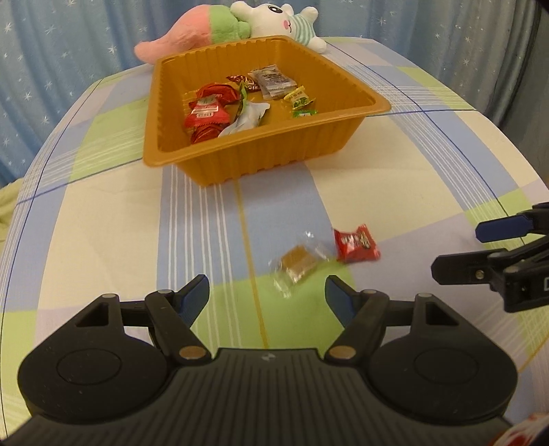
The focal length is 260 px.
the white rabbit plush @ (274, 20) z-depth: 37.1 cm.
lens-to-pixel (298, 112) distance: 28.1 cm.
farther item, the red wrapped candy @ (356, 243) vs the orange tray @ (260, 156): The orange tray.
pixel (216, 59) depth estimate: 33.4 cm.
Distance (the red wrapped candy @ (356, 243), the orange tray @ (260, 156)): 10.8 cm.
